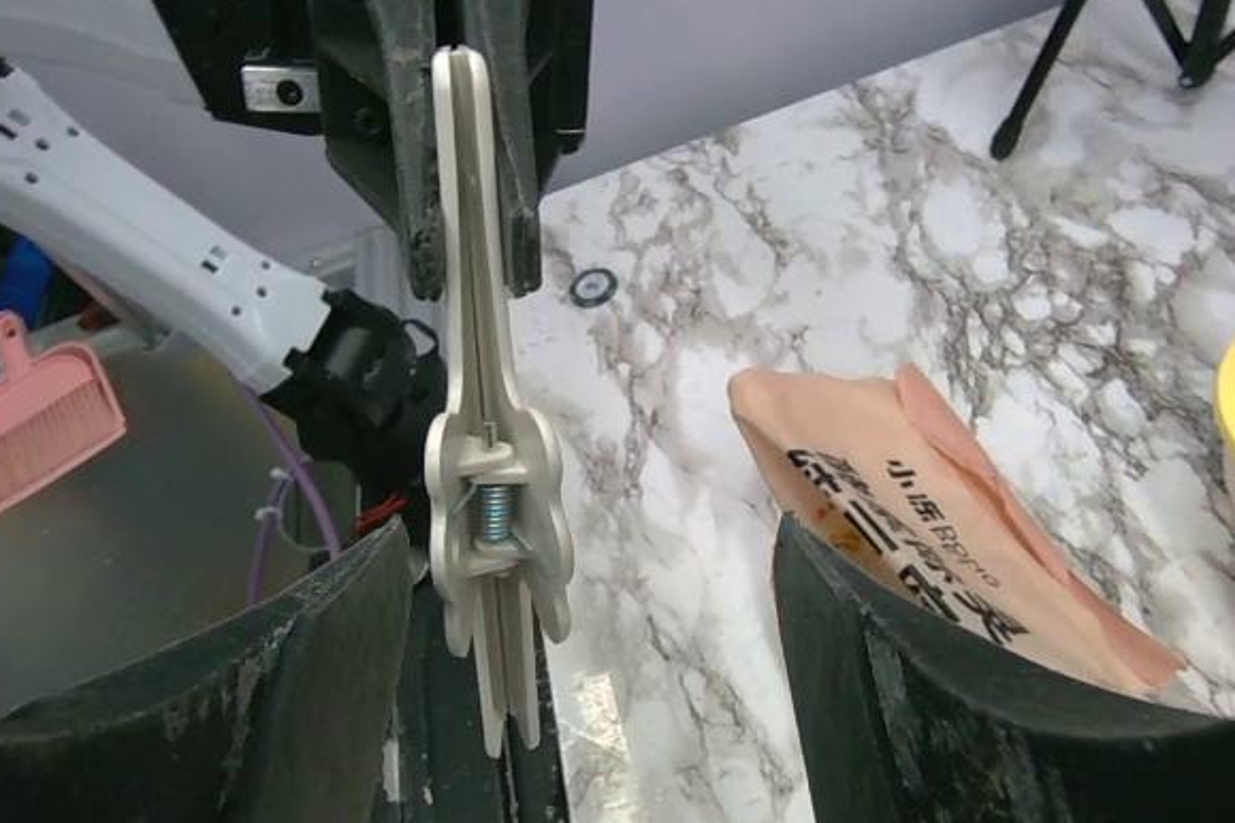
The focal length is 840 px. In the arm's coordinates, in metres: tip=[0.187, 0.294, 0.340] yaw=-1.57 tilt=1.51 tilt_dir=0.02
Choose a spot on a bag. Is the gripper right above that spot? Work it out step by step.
Bag: pixel (869, 461)
Where the gripper would land: (592, 545)
Error right in the image: about 0.065 m
Error up in the image: about 0.128 m
Image right, in the arm's axes = (cos(yaw), sin(yaw)) = (cos(-1.57), sin(-1.57)) = (0.001, -1.000)
Image up, in the arm's axes = (-sin(yaw), cos(yaw)) = (1.000, 0.001)
Move = error right * image right + error up * image up = 0.065 * (0.001, -1.000) + 0.128 * (1.000, 0.001) = (0.128, -0.065) m
Target = tip + move = (0.187, 0.294) + (0.128, -0.065) = (0.315, 0.229) m
Distance to move = sqrt(0.128^2 + (-0.065)^2) = 0.144 m
Lined up (within 0.02 m)? 0.144 >= 0.02, so no
